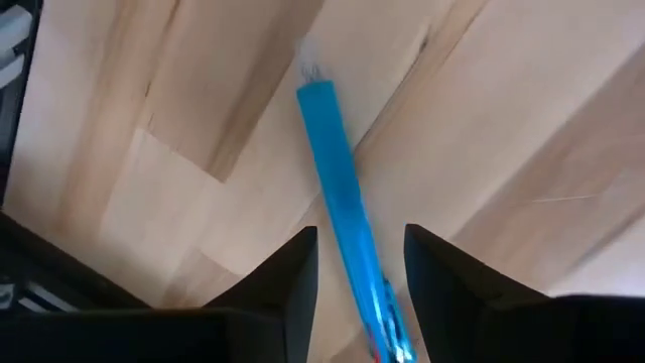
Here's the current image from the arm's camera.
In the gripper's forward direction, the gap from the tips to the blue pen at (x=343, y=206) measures 1.3cm.
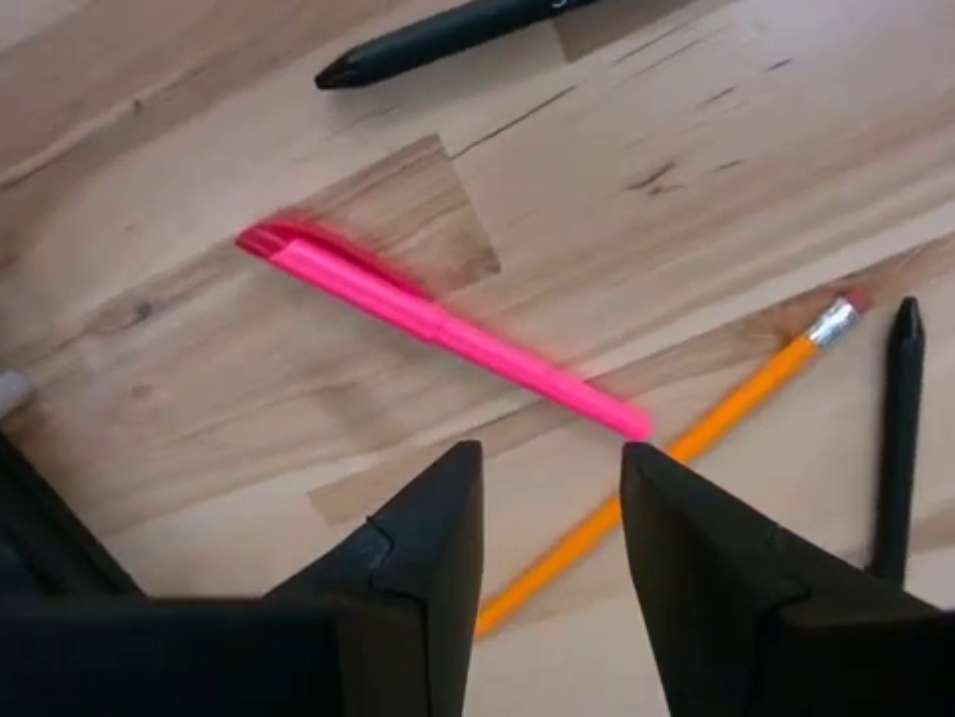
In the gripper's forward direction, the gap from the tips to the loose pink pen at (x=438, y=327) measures 8.8cm.
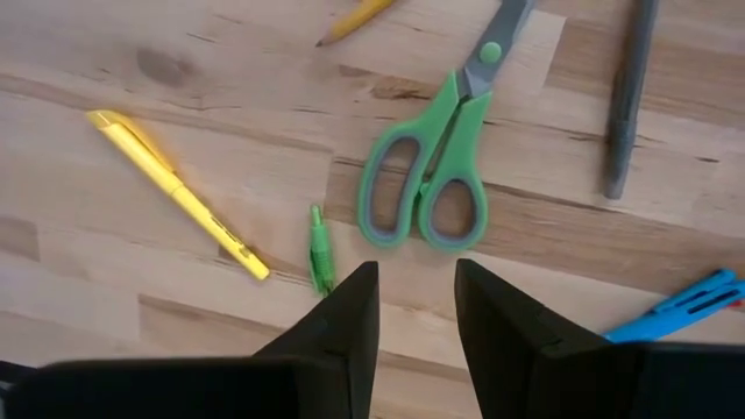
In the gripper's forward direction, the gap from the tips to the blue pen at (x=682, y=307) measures 9.1cm.
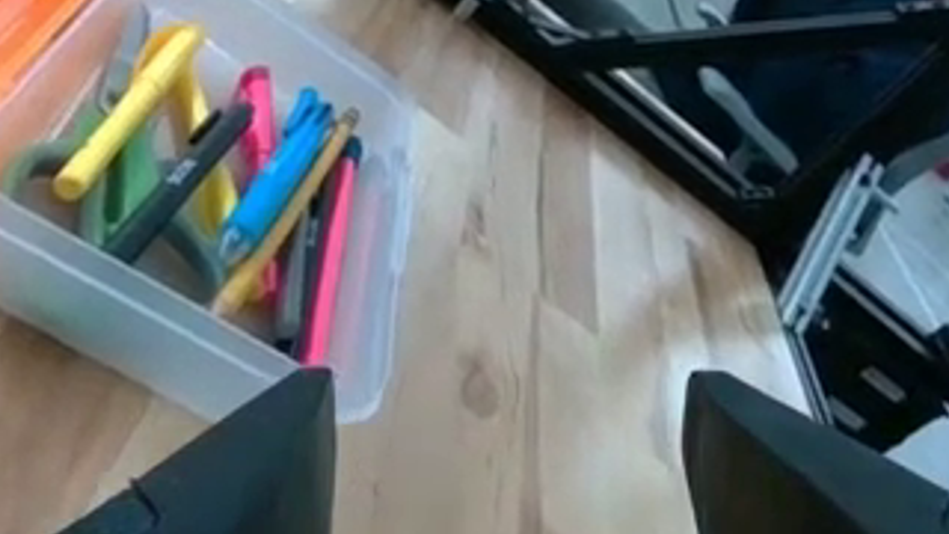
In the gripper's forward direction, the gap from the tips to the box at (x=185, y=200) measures 19.5cm.
